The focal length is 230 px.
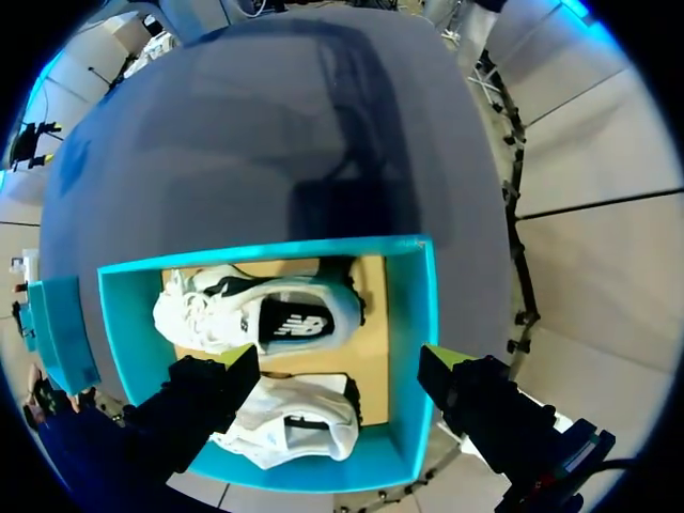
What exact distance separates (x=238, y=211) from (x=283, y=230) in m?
0.076

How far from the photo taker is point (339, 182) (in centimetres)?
30.5

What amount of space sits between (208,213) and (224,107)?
0.660 feet

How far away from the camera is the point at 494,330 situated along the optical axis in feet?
1.045

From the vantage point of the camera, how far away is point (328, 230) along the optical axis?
305 millimetres

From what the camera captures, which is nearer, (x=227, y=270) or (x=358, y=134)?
(x=227, y=270)

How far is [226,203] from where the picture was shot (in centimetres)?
29.8

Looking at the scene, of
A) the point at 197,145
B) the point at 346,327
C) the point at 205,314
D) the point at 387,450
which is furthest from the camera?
the point at 197,145

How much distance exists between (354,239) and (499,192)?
13.08 inches

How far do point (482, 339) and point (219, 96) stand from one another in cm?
64.6

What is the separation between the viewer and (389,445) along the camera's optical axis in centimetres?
24.9

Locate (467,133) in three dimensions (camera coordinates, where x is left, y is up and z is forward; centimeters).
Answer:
(-23.1, 23.4, 31.4)

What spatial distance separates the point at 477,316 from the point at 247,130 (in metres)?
0.481

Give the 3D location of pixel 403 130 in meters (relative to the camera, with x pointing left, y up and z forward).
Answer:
(-0.101, 0.210, 0.308)

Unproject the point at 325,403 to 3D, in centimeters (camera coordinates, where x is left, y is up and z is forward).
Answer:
(1.8, -17.0, 23.4)

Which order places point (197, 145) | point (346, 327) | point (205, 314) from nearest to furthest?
point (346, 327) < point (205, 314) < point (197, 145)

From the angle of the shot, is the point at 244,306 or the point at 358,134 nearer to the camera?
the point at 244,306

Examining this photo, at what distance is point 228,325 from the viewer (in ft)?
0.651

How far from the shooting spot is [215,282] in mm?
245

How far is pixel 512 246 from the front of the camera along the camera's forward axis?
105.5 cm

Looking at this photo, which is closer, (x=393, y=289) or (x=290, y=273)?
(x=393, y=289)

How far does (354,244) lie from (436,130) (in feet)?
0.974

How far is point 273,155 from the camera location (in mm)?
300
